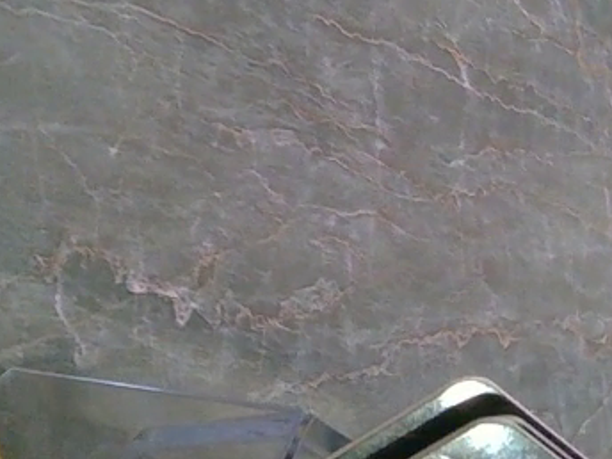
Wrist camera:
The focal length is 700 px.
What's the depth of the spot at (452, 171) in this frame? It's about 239 mm away.
Tell me the distance between the spot at (335, 191) and the spot at (452, 171). approx 55 mm
Distance from the spot at (72, 121) to the spot at (82, 330)? That's roughly 47 mm.
What distance separates the spot at (335, 191) from the camera? Looks like 206 mm.
ok so the spot at (280, 273) and the spot at (102, 89), which one is further away from the camera in this shot The spot at (280, 273), by depth.
please estimate depth for the spot at (146, 93) That's 171 mm.
